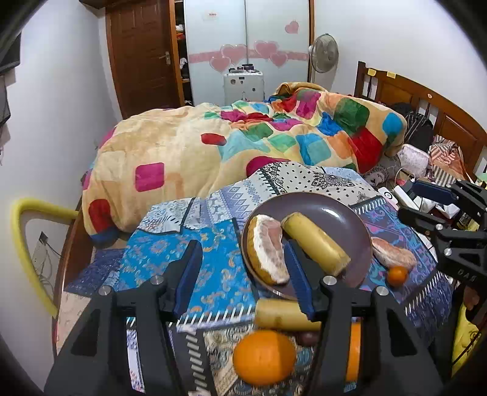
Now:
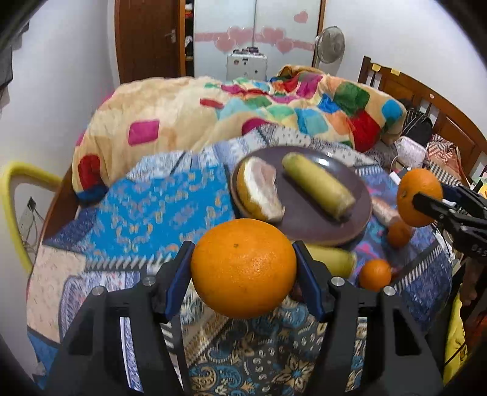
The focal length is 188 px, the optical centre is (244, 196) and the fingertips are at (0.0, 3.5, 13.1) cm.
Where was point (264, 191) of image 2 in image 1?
[272, 258]
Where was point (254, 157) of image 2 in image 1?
[261, 215]
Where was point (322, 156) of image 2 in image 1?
[325, 201]
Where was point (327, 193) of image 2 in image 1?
[325, 256]
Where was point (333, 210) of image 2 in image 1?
[331, 270]
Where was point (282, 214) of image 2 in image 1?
[288, 278]
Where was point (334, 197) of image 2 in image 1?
[331, 259]
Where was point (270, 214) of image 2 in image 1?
[278, 279]
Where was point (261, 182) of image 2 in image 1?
[269, 247]
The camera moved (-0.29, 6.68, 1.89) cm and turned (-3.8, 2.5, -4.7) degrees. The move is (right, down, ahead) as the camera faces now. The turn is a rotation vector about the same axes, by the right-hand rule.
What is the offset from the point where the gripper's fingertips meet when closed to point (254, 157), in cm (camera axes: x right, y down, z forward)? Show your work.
Same point in image 1: (261, 215)
Lens distortion: small
Without the rotation = (261, 215) rotated by (3.8, -2.5, 4.7) degrees = (252, 203)
Disparity in y = 203 − 157 = 46 px
Pixels from centre = 203 − 196 = 7 px
Depth = (focal length × move down − pixels from centre × move ahead) / disparity = (188 × 6.68 − 7 × 1.89) / 46 = (1255.84 − 13.23) / 46 = 1242.61 / 46 = 27.0 cm
Right of the camera = (x − centre x) × depth / focal length = (254 − 244) × 27.0 / 188 = 1.4 cm
Down from the camera = (y − centre y) × depth / focal length = (157 − 196) × 27.0 / 188 = -5.6 cm
From the fingertips = (right, down, depth) − fingertips = (1.4, -5.6, 27.0) − (0.0, 3.5, 13.1) = (1.4, -9.1, 13.9) cm
Is that point where the fingertips would close? no
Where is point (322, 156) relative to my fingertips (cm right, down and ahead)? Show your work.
Same point in image 1: (325, 201)
Lens distortion: too large to triangulate
Depth by eye ≈ 28.8 cm
Right of the camera ≈ 13.0 cm
Down from the camera ≈ -6.6 cm
From the fingertips = (right, down, depth) − fingertips = (13.0, -6.6, 28.8) − (0.0, 3.5, 13.1) = (13.0, -10.1, 15.7) cm
Is that point where the fingertips would close? no
